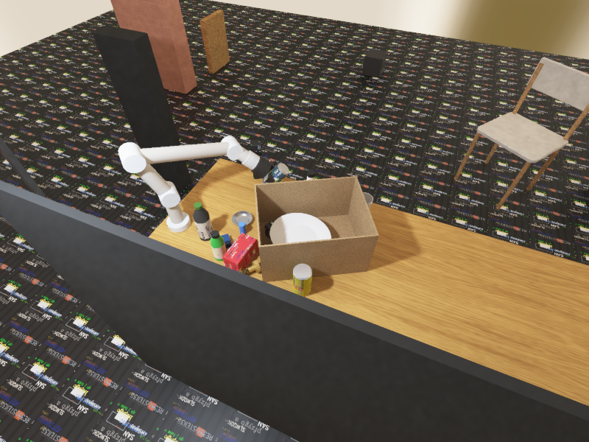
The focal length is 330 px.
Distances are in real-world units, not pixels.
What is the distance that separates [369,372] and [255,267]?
696 mm

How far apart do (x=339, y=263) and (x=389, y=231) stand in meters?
0.327

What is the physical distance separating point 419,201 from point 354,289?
1492mm

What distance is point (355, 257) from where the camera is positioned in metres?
1.186

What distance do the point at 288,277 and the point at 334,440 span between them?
58.1 centimetres

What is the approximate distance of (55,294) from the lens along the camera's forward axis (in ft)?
6.351

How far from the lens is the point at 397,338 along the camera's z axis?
0.498 m

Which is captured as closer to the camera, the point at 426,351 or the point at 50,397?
the point at 426,351

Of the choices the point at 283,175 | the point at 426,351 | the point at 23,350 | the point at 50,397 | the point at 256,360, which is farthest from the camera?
the point at 23,350

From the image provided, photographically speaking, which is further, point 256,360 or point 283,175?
point 283,175

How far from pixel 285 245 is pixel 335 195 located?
15.26 inches

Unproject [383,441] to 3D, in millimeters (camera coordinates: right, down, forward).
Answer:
(244, 602, 905)

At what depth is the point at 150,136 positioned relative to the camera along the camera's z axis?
86.83 inches

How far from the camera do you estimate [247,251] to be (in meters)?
1.235

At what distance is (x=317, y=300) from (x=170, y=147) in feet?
2.488

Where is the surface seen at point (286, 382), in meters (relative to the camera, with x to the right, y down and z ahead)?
(-0.022, 0.427, 0.877)

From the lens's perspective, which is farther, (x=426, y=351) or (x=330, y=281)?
(x=330, y=281)

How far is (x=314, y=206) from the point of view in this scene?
4.567ft

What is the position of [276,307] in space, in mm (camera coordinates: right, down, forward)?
(-31, 147, 565)

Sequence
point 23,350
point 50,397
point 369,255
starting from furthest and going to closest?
point 23,350, point 50,397, point 369,255

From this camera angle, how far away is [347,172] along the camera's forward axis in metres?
2.681

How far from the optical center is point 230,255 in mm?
1221

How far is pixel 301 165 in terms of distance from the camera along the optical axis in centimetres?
273.0
